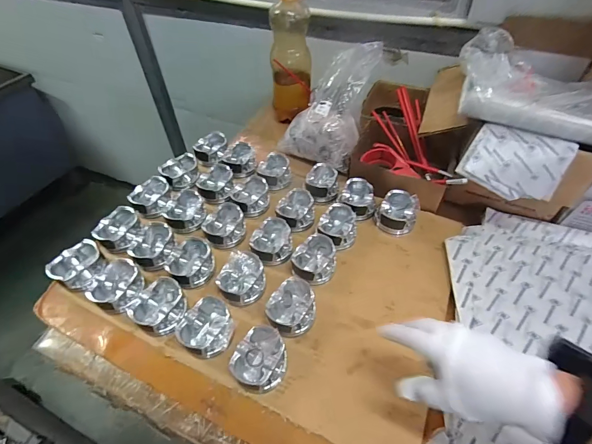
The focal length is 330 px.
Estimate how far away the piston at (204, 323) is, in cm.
51.2
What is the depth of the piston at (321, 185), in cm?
73.7
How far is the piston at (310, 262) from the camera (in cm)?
58.9
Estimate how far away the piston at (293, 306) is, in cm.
52.8
